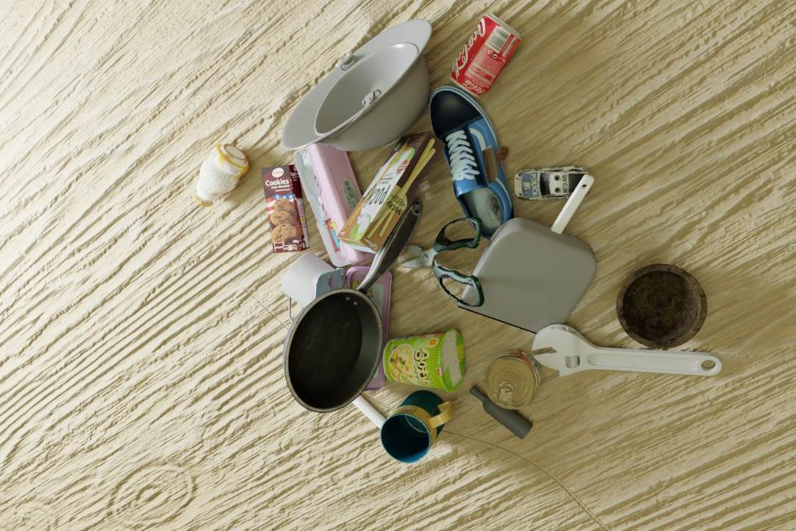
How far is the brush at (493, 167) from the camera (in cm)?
94.8
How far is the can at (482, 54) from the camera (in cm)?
96.4
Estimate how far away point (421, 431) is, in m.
1.040
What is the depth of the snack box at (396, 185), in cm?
98.4
